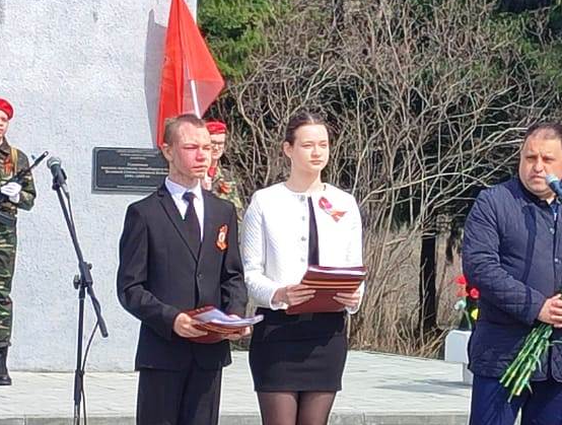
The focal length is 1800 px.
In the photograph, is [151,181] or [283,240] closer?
[283,240]

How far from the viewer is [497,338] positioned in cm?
816

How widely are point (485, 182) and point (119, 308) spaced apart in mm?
12880

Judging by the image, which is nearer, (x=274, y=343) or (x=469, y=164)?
(x=274, y=343)

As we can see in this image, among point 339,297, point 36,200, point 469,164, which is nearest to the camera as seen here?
point 339,297

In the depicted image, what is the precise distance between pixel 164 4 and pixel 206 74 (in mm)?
944

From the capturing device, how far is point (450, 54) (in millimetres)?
28056

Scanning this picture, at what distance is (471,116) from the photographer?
28169 mm

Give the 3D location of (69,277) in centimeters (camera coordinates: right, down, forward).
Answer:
(-196, 60, 1675)

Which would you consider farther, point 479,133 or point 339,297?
point 479,133

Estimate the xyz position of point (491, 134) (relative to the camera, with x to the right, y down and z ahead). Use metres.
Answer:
(3.34, -1.24, 28.45)

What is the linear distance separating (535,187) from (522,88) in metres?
21.4

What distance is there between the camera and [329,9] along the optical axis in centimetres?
2829

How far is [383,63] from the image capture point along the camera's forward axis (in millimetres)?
27270

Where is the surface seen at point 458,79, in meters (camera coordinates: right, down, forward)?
(2.74, -2.06, 27.82)

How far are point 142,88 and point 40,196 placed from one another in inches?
54.1

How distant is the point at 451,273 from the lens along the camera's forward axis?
3717cm

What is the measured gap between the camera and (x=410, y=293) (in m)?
29.3

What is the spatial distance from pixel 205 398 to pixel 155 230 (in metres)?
0.77

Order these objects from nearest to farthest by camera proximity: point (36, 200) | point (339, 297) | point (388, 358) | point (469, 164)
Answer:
point (339, 297) < point (36, 200) < point (388, 358) < point (469, 164)

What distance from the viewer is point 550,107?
29318 millimetres

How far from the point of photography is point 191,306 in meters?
7.79

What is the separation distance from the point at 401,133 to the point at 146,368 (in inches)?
770
